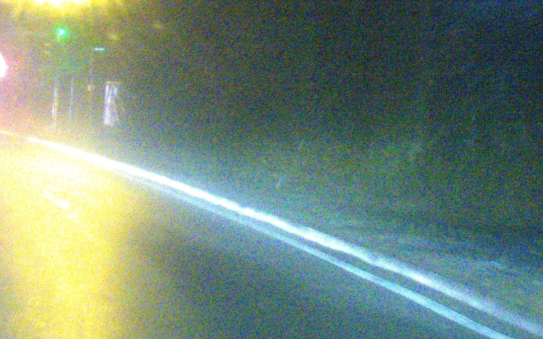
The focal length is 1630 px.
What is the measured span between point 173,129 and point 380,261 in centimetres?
2033

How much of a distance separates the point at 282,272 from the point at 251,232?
14.9 ft

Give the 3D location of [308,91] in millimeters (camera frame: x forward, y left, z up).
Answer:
(27344, -621, 1295)

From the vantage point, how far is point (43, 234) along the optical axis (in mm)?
18470

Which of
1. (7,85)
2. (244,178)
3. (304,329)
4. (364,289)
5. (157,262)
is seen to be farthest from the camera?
(7,85)

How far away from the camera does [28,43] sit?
70749 mm

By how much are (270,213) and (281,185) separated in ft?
14.5

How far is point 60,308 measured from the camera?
39.6ft

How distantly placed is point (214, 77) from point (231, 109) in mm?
5338

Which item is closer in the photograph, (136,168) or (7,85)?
(136,168)

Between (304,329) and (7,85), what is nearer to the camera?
(304,329)

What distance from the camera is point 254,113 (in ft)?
91.8

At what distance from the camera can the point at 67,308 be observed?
1215 cm

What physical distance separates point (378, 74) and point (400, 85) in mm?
504

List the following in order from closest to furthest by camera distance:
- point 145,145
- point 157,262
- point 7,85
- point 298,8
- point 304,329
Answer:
point 304,329 → point 157,262 → point 298,8 → point 145,145 → point 7,85

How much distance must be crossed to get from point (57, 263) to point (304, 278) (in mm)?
2600

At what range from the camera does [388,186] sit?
85.4 ft

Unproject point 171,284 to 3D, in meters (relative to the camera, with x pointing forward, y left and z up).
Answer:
(14.12, 0.87, -0.99)

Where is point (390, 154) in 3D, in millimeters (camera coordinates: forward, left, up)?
(26171, -1903, 238)

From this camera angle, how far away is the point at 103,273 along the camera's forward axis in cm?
1437

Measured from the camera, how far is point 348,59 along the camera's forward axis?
2873 cm

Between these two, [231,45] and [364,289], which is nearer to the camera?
[364,289]

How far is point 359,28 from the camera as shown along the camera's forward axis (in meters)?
28.6
